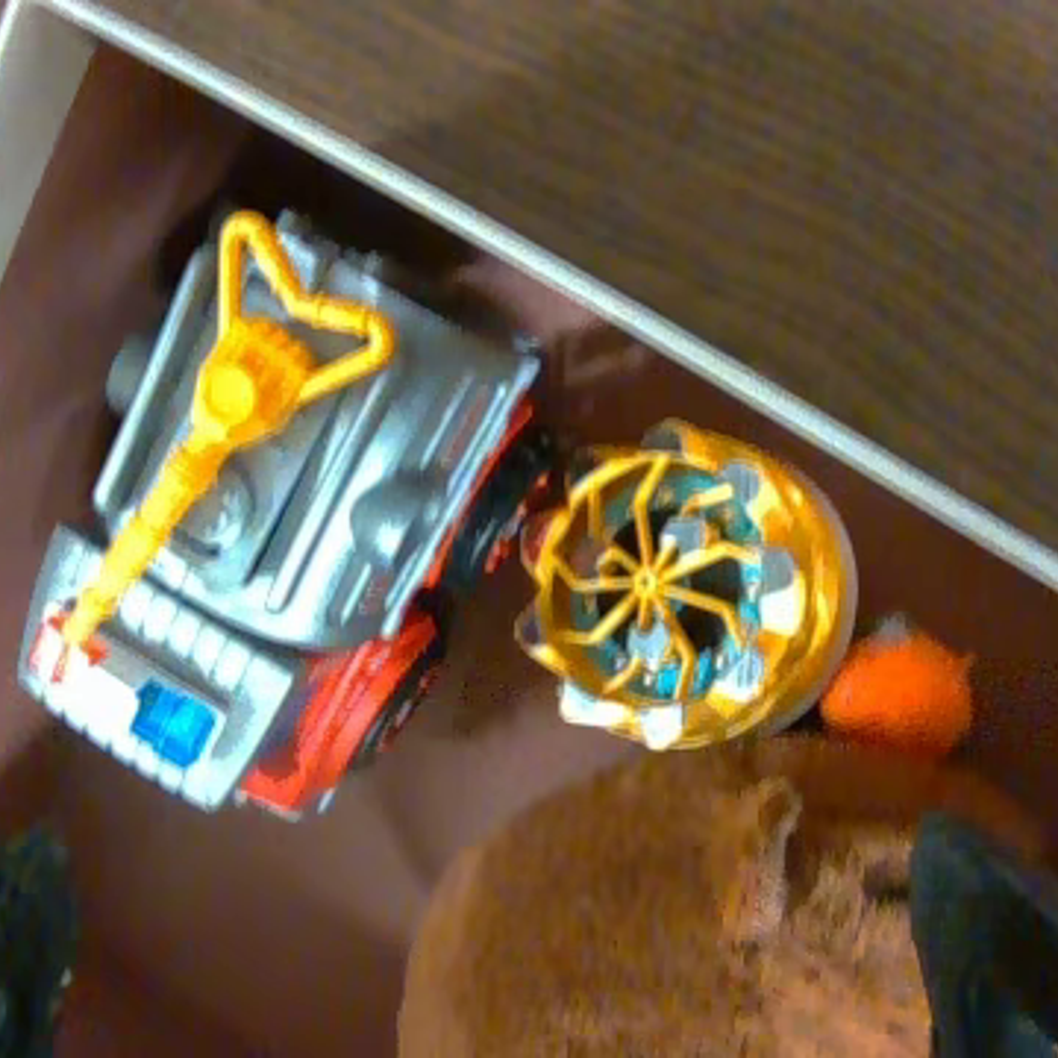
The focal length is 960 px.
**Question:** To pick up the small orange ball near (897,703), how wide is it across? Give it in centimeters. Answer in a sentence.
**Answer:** Side to side, the width of the small orange ball near (897,703) is about 2.1 centimeters.

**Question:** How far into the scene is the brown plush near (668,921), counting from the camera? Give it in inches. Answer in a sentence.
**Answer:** The depth of the brown plush near (668,921) is 5.4 inches.

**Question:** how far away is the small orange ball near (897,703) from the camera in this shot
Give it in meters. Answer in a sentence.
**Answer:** Measured from the camera, the small orange ball near (897,703) is 0.151 meters away.

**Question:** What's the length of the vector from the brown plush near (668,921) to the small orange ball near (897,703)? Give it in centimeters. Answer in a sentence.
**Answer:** The brown plush near (668,921) and the small orange ball near (897,703) sit about 5.1 centimeters from each other.

